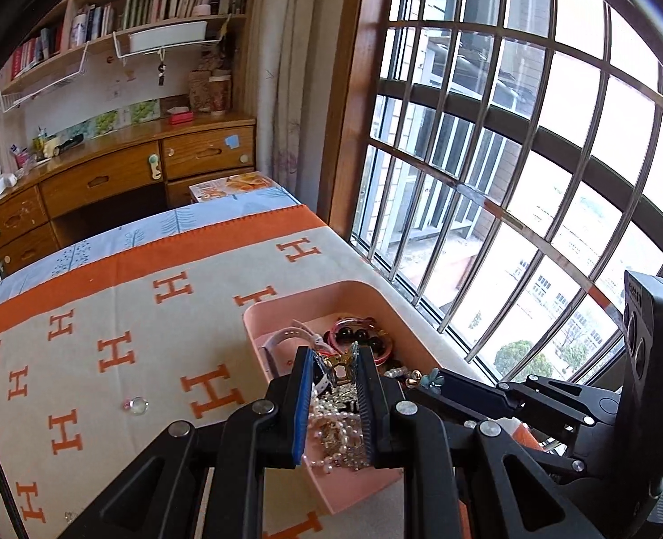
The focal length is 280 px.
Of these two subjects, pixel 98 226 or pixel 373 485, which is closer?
pixel 373 485

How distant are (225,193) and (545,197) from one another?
76.3 centimetres

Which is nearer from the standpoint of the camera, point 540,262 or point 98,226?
point 540,262

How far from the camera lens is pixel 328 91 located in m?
0.71

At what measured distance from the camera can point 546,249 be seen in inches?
15.73

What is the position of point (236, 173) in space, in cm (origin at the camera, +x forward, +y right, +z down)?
(92.3, -34.6, -35.5)

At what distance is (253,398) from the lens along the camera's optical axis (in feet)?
0.68

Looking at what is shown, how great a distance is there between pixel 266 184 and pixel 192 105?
0.72 m

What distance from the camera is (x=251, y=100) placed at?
2.737 ft

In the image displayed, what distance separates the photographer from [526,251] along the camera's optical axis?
1.487ft

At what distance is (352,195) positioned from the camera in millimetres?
909

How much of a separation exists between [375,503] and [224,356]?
18.4 cm

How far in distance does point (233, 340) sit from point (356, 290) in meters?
0.13

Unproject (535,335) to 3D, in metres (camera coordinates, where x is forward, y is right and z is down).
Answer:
(0.461, 0.441, 0.135)

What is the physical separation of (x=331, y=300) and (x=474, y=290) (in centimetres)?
47.2

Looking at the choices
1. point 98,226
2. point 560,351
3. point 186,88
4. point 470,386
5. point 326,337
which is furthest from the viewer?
point 186,88

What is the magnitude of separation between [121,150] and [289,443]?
981 mm

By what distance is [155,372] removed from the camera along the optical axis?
205 mm

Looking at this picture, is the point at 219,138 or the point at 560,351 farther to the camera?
the point at 219,138

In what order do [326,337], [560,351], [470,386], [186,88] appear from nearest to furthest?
1. [470,386]
2. [326,337]
3. [560,351]
4. [186,88]

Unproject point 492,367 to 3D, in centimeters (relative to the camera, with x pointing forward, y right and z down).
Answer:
(58.0, 41.3, 24.4)

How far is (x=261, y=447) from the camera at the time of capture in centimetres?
6.4

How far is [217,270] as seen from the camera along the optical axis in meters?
0.32
